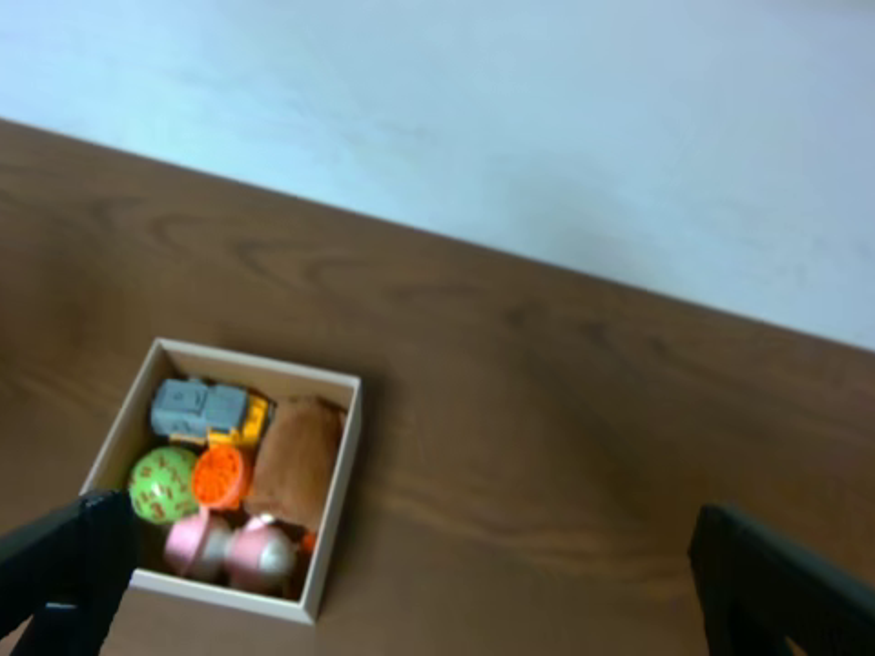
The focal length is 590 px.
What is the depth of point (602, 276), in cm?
72.0
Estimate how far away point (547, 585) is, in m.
0.522
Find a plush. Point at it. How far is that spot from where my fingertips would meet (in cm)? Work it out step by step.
Where the fingertips would meet: pixel (407, 542), depth ~ 9.5 cm
Plush: pixel (301, 438), depth ~ 49.8 cm
Ahead = object depth - fingertip depth = 49.8 - 9.5 = 40.3 cm
Right of the fingertips ~ -9.0 cm
Down from the fingertips ~ 6.0 cm
Straight-line distance = sqrt(ahead**2 + right**2 + down**2) = sqrt(40.3**2 + (-9.0)**2 + 6.0**2) = 41.7 cm
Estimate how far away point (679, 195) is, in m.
0.598
